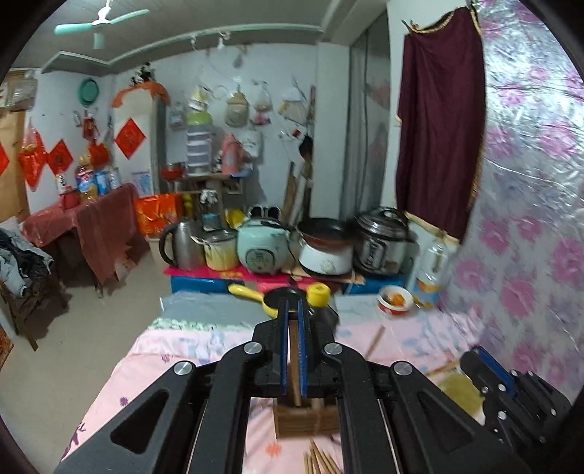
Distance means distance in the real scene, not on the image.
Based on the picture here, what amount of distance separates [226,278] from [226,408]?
0.888m

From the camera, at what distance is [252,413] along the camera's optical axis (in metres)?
0.351

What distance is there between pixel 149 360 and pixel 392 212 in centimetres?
103.6

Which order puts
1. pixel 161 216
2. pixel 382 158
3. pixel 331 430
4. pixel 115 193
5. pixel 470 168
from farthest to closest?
pixel 382 158 > pixel 161 216 > pixel 115 193 > pixel 470 168 > pixel 331 430

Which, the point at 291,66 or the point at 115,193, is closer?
the point at 115,193

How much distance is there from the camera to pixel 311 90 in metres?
1.875

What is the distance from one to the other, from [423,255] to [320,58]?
81.58 inches

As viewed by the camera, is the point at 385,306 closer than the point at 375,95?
Yes

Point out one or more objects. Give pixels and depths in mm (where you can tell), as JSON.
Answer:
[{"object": "wooden chopstick", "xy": [293, 368]}, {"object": "wooden utensil holder", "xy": [306, 418], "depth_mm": 278}]

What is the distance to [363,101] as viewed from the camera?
5.916 ft

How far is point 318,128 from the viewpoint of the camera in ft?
6.313

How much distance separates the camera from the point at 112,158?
5.847 feet

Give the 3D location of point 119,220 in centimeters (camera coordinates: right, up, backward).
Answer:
(-143.0, 22.6, -143.3)

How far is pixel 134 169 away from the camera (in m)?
1.780

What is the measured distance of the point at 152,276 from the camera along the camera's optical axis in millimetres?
1667

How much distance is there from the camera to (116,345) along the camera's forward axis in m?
0.957

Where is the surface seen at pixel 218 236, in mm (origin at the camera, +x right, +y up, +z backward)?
(-317, 50, -910)

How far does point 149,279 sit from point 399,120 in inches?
82.74
